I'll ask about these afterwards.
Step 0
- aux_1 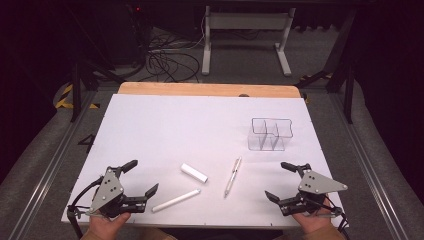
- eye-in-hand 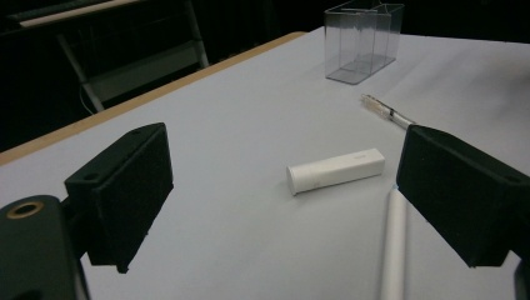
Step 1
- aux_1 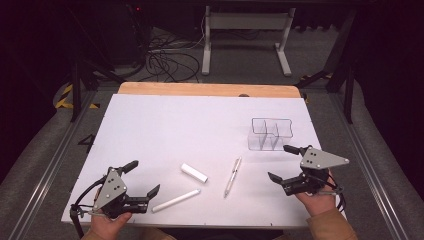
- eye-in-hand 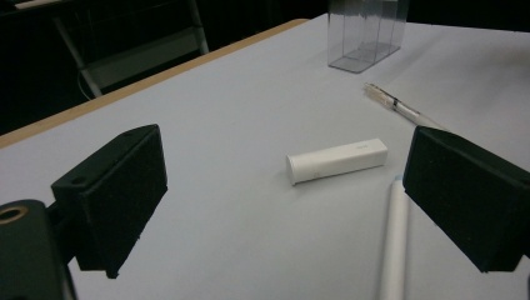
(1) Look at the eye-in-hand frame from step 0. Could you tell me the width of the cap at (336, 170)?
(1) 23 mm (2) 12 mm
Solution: (1) 23 mm
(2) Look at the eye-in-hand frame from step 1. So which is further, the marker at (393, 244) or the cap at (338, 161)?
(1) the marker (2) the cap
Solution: (2) the cap
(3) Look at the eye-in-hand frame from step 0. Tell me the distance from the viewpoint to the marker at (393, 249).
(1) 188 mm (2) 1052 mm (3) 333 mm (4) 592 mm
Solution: (1) 188 mm
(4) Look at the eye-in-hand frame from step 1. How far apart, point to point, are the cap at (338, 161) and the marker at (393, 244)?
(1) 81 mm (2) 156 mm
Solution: (1) 81 mm
